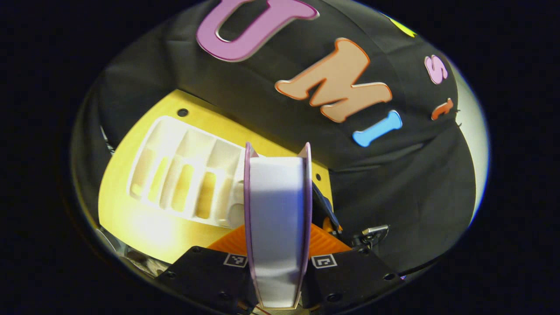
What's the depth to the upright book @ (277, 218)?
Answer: It's about 7.3 centimeters away.
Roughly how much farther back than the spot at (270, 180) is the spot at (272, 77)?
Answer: 26.1 centimeters behind.
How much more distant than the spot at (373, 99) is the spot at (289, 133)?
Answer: The spot at (289, 133) is 28.8 centimeters farther back.
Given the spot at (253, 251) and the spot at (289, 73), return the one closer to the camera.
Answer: Looks like the spot at (253, 251).
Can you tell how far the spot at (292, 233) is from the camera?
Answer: 7.2 centimeters, roughly.
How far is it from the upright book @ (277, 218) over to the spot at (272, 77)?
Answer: Estimated: 40.8 centimeters.
